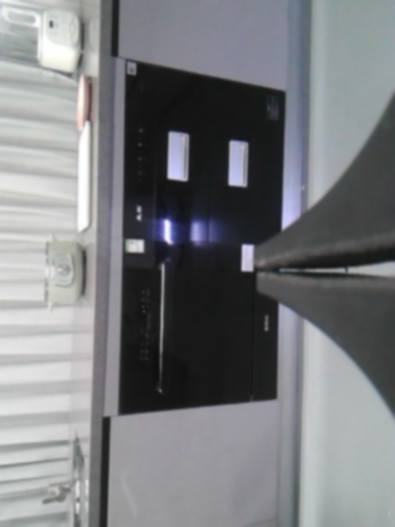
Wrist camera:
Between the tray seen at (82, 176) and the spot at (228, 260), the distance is 0.6m.
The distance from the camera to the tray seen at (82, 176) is 1.6m.
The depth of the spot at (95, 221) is 1.3m.
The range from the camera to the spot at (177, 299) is 1.4m.
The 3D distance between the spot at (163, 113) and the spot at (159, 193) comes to 0.3m.
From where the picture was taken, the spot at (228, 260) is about 1.5m away.
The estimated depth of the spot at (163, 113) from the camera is 1.4m.
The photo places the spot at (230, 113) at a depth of 1.5m.
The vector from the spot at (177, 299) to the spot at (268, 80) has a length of 0.9m.
